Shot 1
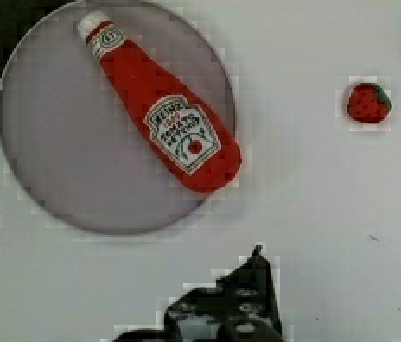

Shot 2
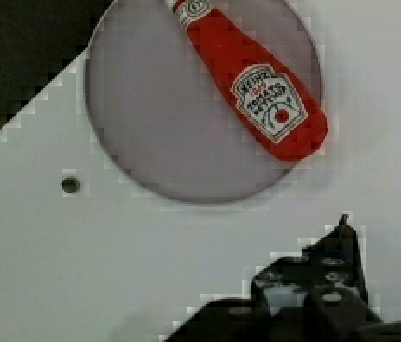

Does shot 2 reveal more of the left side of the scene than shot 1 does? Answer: yes
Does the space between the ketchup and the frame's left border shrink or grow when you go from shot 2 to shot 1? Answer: shrink
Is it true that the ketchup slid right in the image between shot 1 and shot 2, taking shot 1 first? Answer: yes
